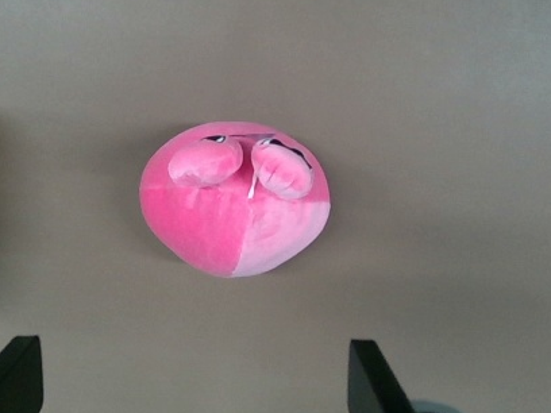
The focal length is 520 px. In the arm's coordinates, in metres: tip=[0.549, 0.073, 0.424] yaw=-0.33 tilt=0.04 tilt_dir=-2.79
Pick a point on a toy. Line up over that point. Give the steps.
Toy: at (235, 208)
Spot straight below the gripper: (229, 187)
Offset right in the image ≈ 0.004 m
Offset up in the image ≈ -0.019 m
Image right, in the arm's axes = (cos(yaw), sin(yaw)) = (cos(-0.33), sin(-0.33)) = (0.946, -0.324)
Image up, in the arm's axes = (-sin(yaw), cos(yaw)) = (0.324, 0.946)
Move = offset right * image right + offset up * image up = 0.004 * (0.946, -0.324) + (-0.019) * (0.324, 0.946) = (-0.002, -0.019) m
Goal = tip + move = (0.549, 0.073) + (-0.002, -0.019) = (0.547, 0.054) m
Length of the move = sqrt((-0.002)^2 + (-0.019)^2) = 0.019 m
Lined up already (within 0.02 m)? 0.019 < 0.02, so yes
